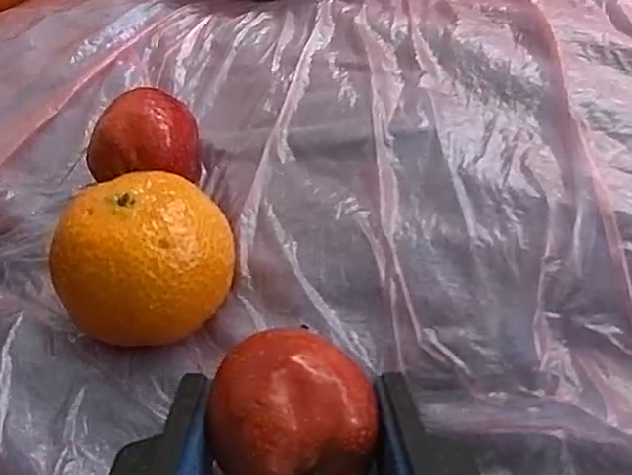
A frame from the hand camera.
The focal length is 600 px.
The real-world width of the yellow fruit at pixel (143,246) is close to 45 millimeters.
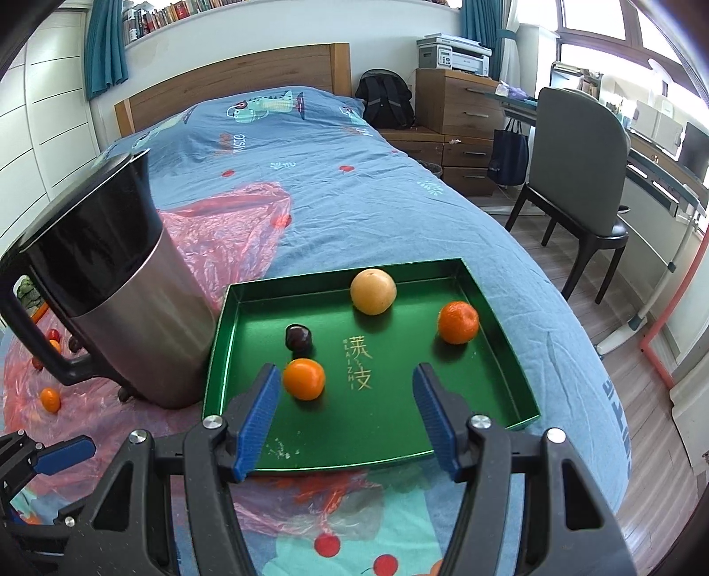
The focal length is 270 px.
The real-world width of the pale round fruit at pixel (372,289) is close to 50 millimeters.
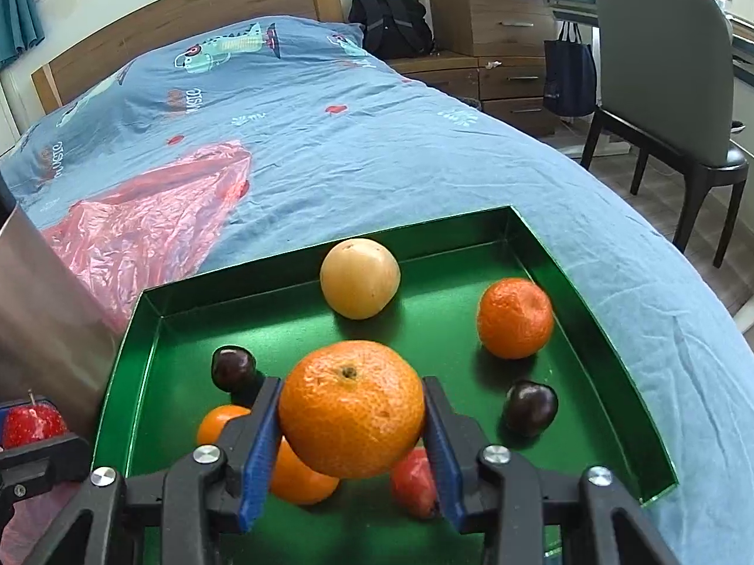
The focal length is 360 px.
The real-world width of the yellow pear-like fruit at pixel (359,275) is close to 49 millimeters.
